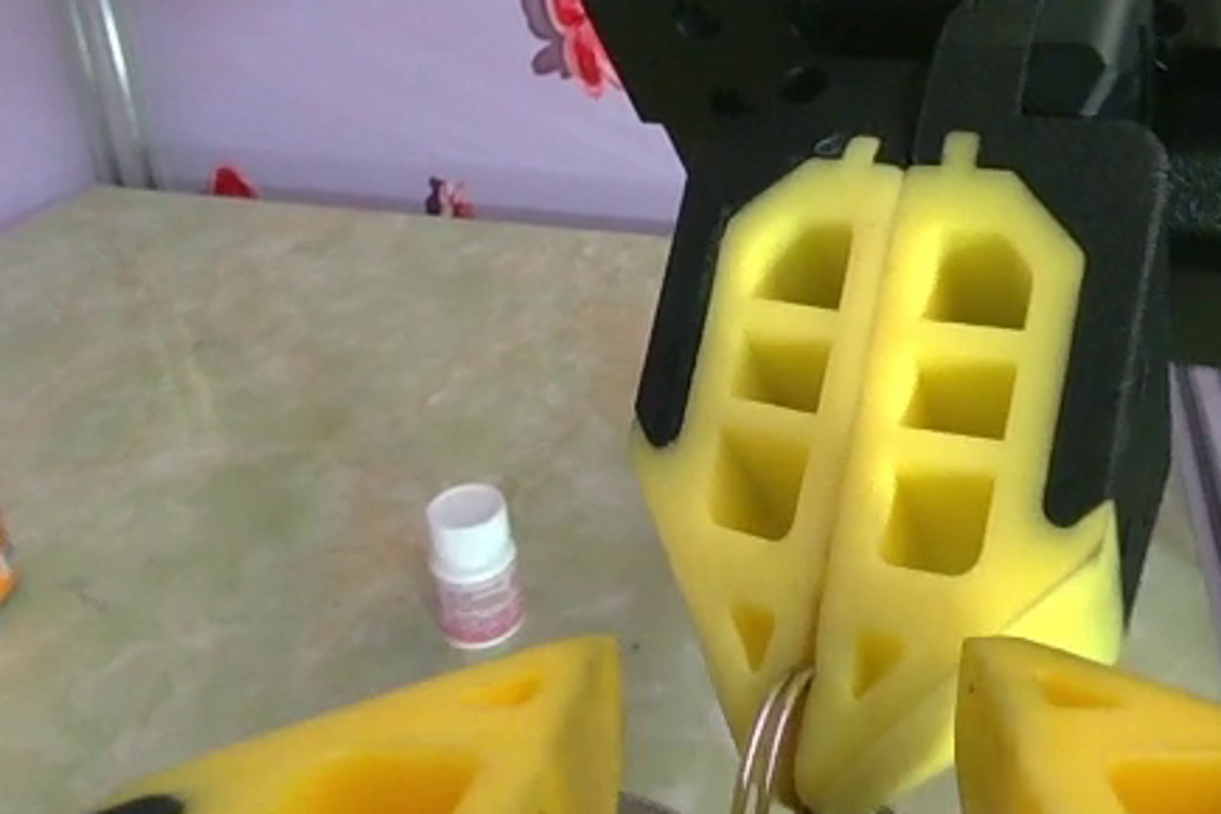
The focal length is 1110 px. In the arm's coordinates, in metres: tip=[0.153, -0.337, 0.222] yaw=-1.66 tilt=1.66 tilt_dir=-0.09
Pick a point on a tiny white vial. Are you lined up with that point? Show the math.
Tiny white vial: at (475, 568)
Spot straight below the gripper: (787, 747)
Gap right in the image: about -0.104 m
Gap up in the image: about 0.217 m
Image right, in the arm's axes = (cos(yaw), sin(yaw)) = (cos(-1.66), sin(-1.66)) = (-0.089, -0.996)
Image up, in the arm's axes = (-sin(yaw), cos(yaw)) = (0.996, -0.089)
Move = gap right * image right + gap up * image up = -0.104 * (-0.089, -0.996) + 0.217 * (0.996, -0.089) = (0.225, 0.084) m
Goal = tip + move = (0.153, -0.337) + (0.225, 0.084) = (0.378, -0.253) m
Distance to move = sqrt(0.225^2 + 0.084^2) = 0.240 m
Lined up (within 0.02 m)? 0.240 >= 0.02, so no
